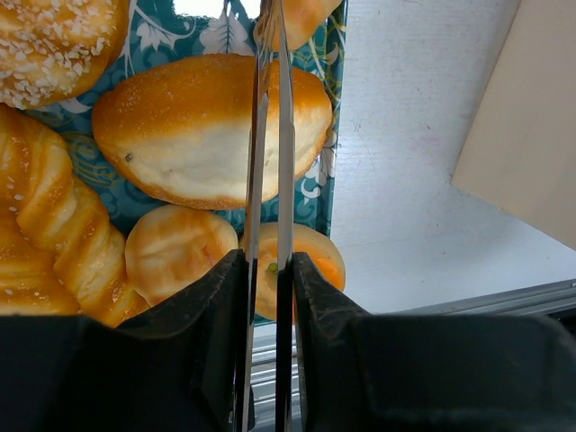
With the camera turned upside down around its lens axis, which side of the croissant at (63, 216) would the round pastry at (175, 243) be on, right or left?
Left
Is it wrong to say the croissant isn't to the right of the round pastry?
No
